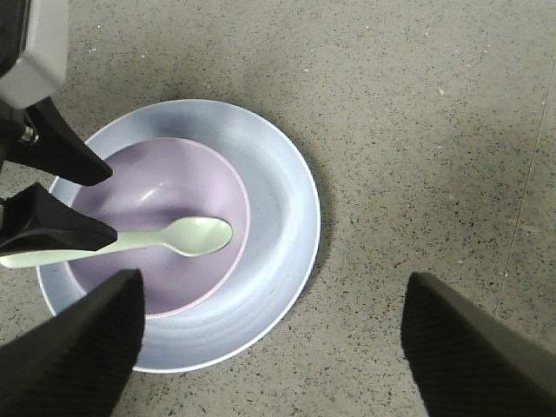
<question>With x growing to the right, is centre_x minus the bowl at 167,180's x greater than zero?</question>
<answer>Yes.</answer>
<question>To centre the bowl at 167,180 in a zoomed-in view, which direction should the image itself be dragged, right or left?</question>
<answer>Right.</answer>
